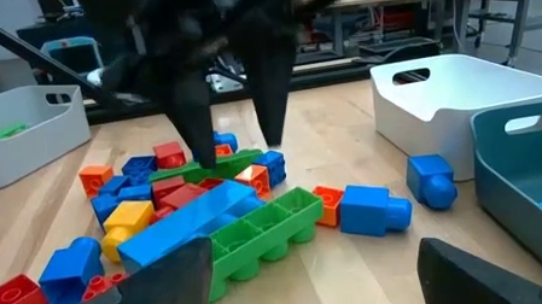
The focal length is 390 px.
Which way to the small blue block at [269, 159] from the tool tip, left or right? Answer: left
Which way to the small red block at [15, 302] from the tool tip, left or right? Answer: left
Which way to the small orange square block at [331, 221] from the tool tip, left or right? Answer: right
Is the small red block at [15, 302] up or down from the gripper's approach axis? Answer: down
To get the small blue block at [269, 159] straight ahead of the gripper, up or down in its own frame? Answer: down
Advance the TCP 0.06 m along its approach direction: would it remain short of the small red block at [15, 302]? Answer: Yes.
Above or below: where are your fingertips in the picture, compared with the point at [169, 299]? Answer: Above.
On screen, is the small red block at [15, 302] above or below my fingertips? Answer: Below.
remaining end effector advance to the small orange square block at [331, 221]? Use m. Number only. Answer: 0.226
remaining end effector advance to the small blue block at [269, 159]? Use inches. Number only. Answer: 12.2
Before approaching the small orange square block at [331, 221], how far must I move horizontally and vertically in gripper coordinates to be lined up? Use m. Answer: right by 0.037, down by 0.099
